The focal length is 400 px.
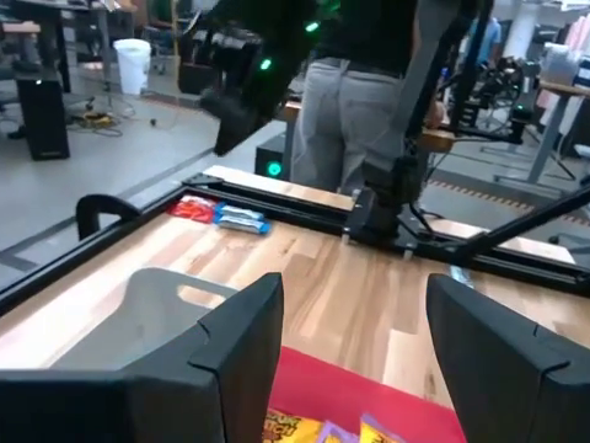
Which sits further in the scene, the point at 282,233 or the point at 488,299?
the point at 282,233

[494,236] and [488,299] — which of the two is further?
[494,236]

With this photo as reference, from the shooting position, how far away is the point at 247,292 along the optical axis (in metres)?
0.09

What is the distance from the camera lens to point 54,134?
3.05 metres

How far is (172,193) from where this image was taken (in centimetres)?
73.0

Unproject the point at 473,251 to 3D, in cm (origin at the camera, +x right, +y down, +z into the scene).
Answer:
(29.2, 4.9, 62.9)

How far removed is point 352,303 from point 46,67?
3757 mm

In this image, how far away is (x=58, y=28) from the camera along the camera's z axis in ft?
11.85

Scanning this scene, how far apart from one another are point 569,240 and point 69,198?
3312 millimetres

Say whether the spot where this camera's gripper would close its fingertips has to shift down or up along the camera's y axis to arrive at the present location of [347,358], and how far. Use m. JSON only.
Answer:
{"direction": "down", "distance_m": 0.132}

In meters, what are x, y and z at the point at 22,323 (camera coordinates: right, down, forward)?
(-0.288, 0.108, 0.440)

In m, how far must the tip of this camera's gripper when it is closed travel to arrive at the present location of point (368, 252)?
0.55

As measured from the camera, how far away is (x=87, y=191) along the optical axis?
2711mm

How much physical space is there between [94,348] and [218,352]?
1.161 feet

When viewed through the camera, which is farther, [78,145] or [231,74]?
[78,145]

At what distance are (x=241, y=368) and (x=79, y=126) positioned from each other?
4.39 m

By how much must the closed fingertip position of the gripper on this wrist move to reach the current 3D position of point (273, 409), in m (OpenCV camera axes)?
(-0.037, 0.148, 0.248)

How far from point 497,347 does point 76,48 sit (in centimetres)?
540.6

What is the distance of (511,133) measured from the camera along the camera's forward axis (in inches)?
64.63

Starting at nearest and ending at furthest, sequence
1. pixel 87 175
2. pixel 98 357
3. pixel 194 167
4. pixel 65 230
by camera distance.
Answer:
pixel 98 357
pixel 65 230
pixel 87 175
pixel 194 167

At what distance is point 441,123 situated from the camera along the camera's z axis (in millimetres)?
1671

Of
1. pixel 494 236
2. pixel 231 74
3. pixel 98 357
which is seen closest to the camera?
pixel 98 357

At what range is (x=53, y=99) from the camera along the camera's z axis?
9.683 ft

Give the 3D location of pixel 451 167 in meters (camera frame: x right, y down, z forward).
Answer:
(1.414, -0.482, 3.495)

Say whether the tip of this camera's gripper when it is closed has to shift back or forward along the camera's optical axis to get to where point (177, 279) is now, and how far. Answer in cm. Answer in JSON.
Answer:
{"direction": "forward", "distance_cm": 30.3}

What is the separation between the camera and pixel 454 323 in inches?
3.35

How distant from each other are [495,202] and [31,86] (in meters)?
3.56
